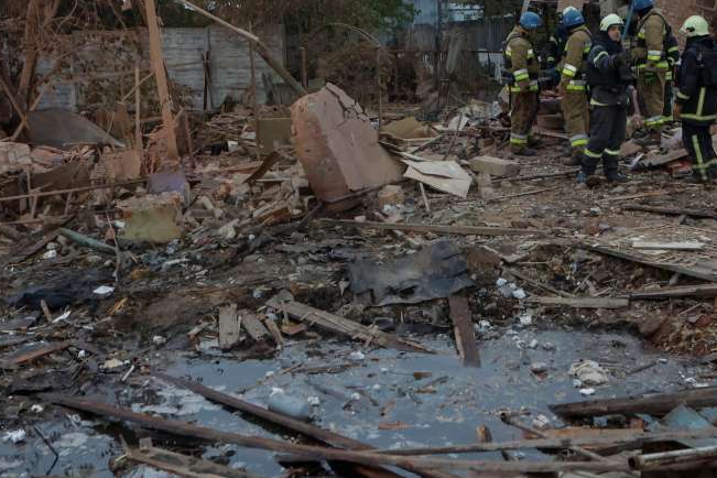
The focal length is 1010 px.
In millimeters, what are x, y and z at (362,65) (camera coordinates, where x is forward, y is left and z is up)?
(20839, -94, 3604)

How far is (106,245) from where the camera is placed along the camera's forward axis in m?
9.61

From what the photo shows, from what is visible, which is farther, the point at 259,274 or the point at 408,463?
the point at 259,274

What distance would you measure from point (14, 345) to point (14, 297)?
3.33ft

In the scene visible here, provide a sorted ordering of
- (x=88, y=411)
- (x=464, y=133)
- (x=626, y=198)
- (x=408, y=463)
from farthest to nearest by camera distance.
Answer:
(x=464, y=133)
(x=626, y=198)
(x=88, y=411)
(x=408, y=463)

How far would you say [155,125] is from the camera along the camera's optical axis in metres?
16.2

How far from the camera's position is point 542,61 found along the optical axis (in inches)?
643

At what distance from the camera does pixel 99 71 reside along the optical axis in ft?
52.4

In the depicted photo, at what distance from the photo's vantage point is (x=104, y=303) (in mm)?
8316

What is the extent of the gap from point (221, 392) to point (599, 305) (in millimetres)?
2926

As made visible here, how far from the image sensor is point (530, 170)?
12.0 m

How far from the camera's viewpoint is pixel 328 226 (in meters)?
9.81

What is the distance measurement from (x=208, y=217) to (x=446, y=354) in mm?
4267

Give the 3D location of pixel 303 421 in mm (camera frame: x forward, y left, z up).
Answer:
(6021, 316, -1060)

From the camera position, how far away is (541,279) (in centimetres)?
817

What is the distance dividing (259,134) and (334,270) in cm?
596

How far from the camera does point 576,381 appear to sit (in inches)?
256

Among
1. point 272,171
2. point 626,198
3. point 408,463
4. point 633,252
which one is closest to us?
point 408,463

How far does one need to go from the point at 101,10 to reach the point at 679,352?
49.3 ft

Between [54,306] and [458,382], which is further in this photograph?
[54,306]

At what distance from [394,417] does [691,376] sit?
1.95 m

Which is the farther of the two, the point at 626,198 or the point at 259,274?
the point at 626,198

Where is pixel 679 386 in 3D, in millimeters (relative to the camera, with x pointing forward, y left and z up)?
(6328, -2019, -925)
